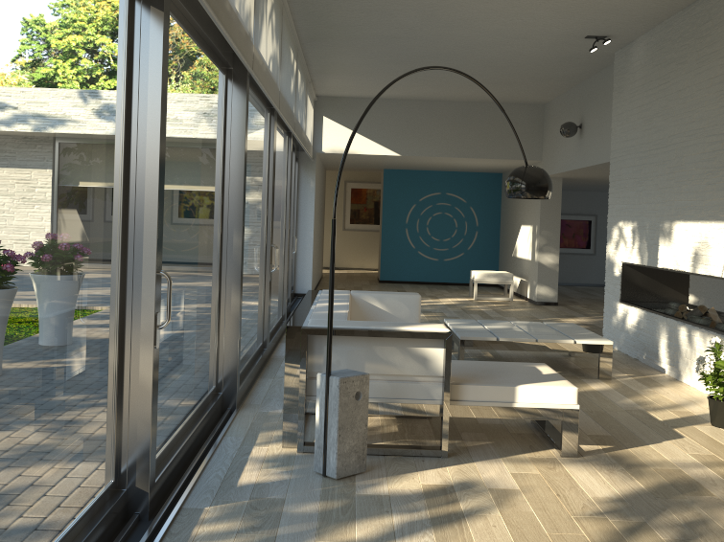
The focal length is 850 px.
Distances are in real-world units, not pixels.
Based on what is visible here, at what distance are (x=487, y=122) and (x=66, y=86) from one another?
10706mm

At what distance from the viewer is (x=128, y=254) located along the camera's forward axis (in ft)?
11.0

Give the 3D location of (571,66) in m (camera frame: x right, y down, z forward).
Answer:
(2.40, -2.35, 9.67)

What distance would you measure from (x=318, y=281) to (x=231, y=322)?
10.3 metres

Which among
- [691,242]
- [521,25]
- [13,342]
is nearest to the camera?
[13,342]

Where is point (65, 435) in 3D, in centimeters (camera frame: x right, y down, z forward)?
(-95, 53, 276)

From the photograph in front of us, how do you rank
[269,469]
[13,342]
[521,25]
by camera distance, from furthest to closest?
[521,25], [269,469], [13,342]

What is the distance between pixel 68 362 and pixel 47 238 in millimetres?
461

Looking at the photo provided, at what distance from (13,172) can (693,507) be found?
3105 millimetres

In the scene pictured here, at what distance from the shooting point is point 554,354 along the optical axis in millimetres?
8042

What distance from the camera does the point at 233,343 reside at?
525cm

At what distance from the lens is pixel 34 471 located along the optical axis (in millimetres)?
2494

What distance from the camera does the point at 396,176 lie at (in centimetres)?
1626

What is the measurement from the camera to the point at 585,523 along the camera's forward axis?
138 inches

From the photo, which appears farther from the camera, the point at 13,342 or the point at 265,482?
the point at 265,482

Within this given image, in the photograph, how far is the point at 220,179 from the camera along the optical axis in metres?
5.10

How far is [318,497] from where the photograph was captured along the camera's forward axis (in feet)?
12.2

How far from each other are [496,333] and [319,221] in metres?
8.42

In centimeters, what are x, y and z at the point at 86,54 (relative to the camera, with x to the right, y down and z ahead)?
(-91, -72, 278)

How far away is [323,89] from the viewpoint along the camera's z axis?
12.1 metres

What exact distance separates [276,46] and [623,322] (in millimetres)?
4286

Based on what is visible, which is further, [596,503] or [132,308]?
[596,503]

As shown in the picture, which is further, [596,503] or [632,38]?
[632,38]
